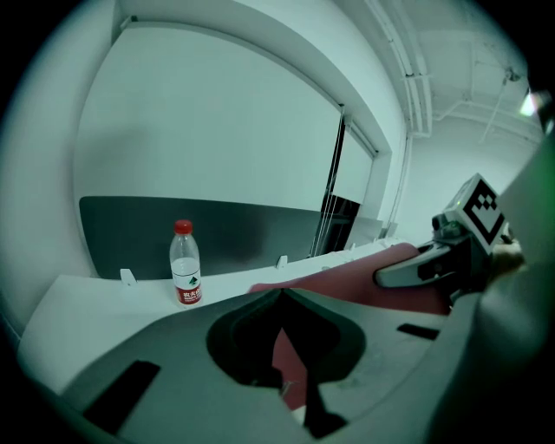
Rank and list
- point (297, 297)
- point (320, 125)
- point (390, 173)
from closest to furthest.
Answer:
point (297, 297) < point (320, 125) < point (390, 173)

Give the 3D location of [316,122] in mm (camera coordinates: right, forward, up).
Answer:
(215, 619, 565)

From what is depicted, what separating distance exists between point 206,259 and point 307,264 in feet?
1.458

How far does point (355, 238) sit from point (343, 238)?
74.1 cm

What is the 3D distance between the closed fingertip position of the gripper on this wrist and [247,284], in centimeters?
33.7

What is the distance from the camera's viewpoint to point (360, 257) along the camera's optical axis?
778 millimetres

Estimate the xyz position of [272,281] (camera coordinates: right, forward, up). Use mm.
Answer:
(-19, 437, -212)

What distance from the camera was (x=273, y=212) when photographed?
42.4cm

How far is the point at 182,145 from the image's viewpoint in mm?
354

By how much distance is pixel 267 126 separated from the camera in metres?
0.494

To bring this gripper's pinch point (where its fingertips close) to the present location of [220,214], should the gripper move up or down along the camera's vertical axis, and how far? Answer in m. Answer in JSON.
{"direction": "up", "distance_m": 0.073}

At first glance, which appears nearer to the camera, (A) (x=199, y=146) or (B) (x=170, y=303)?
(B) (x=170, y=303)

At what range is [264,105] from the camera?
0.451 metres

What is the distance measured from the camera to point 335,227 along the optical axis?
1.413 m

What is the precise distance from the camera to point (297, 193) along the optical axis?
706mm

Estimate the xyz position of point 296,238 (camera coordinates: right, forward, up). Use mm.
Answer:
(73, 521, -66)

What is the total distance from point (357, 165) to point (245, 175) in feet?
3.651

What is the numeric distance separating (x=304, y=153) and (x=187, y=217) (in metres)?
0.630

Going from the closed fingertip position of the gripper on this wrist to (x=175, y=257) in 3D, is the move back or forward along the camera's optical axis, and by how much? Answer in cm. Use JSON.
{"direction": "forward", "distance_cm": 9.4}

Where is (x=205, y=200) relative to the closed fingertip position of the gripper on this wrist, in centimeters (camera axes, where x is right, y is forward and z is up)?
(-19.1, 19.2, 10.7)

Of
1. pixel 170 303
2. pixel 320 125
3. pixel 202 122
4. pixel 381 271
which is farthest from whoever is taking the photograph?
pixel 320 125

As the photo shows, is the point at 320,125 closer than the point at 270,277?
No

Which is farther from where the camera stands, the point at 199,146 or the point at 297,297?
the point at 199,146

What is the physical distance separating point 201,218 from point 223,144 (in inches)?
12.23

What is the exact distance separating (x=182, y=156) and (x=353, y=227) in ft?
3.130

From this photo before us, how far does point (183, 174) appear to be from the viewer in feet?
1.277

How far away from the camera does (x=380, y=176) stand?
1.192 metres
